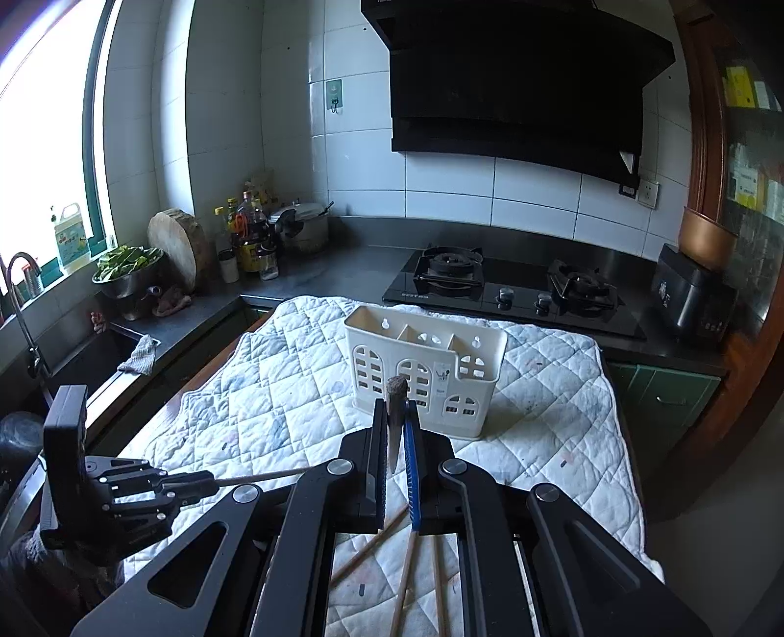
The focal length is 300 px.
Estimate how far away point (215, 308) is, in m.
0.778
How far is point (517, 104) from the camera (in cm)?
69.3
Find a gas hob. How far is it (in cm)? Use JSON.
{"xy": [509, 289], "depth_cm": 76.4}
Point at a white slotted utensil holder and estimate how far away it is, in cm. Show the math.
Location: (426, 372)
Edges: (348, 358), (495, 387)
Size in pixels = sqrt((495 - 348)**2 + (387 - 358)**2) = 150 px
Physical size ~ 18.7 cm
Depth = focal length * physical size / size in pixels = 300 * 18.7 / 150 = 37.4 cm
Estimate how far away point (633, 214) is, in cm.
80.1
